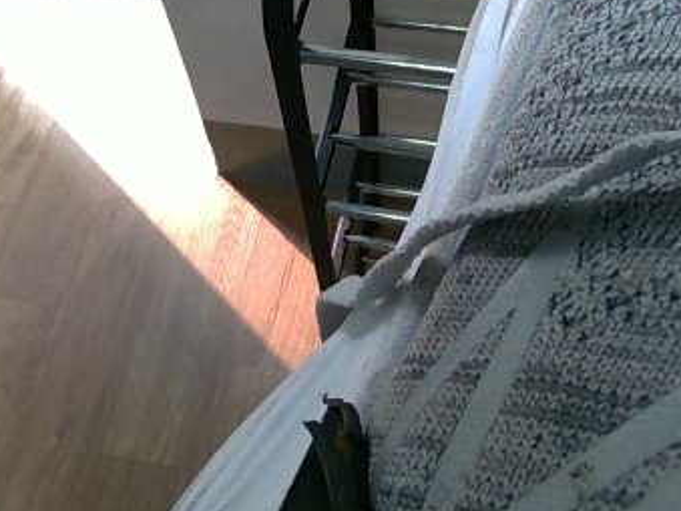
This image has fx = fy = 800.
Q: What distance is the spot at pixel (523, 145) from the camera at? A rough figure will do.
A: Approximately 0.10 m
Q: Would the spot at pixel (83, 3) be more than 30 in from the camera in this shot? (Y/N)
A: Y
